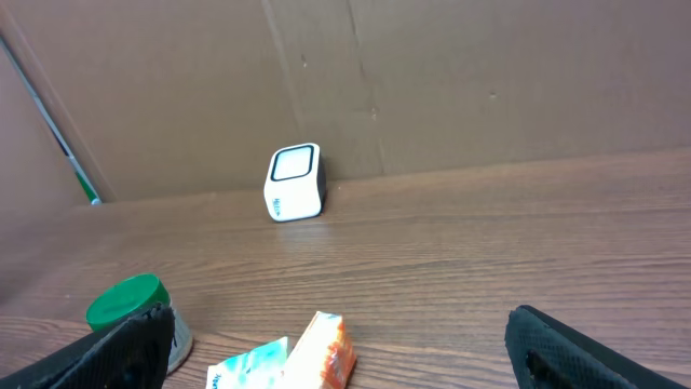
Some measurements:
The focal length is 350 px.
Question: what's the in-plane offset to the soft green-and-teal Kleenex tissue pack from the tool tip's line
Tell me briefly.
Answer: The move is 7.4 centimeters left and 17.6 centimeters down.

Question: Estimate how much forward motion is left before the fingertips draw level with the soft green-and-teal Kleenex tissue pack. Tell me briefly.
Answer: 12.4 centimeters or so.

